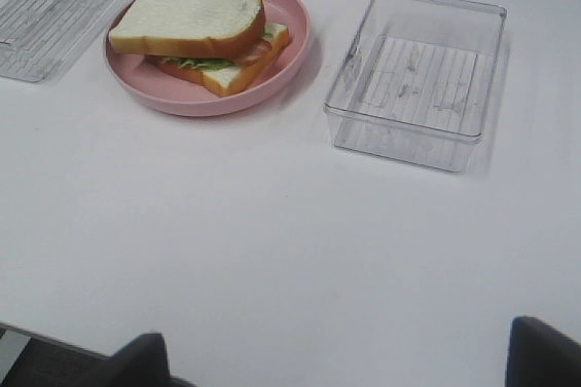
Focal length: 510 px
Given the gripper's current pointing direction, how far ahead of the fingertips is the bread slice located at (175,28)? Approximately 41.3 cm.
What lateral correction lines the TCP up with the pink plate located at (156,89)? Left: 15.9 cm.
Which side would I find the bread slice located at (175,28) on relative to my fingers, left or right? Left.
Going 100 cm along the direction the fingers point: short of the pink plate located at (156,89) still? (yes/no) No.
